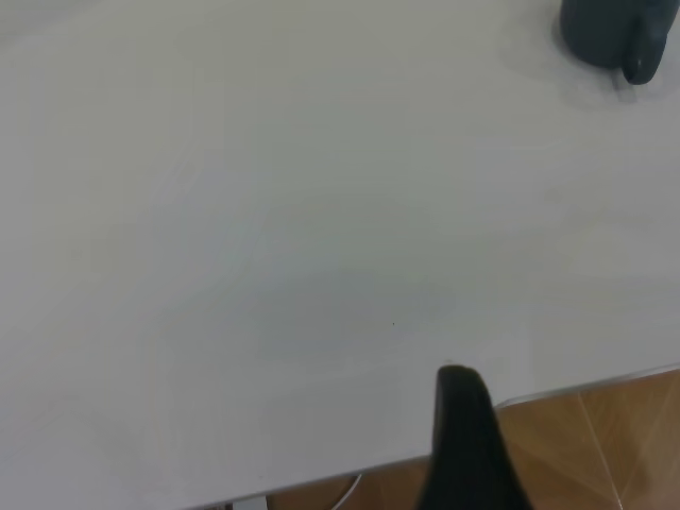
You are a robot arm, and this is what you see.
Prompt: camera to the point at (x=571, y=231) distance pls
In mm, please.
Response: about 479 mm

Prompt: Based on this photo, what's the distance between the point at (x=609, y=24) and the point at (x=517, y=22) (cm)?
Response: about 9.4 cm

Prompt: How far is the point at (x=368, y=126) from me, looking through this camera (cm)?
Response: about 52.8 cm

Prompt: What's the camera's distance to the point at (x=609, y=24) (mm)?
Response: about 489 mm

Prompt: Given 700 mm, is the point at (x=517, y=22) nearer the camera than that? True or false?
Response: true

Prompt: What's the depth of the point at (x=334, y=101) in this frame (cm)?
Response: about 54.1 cm

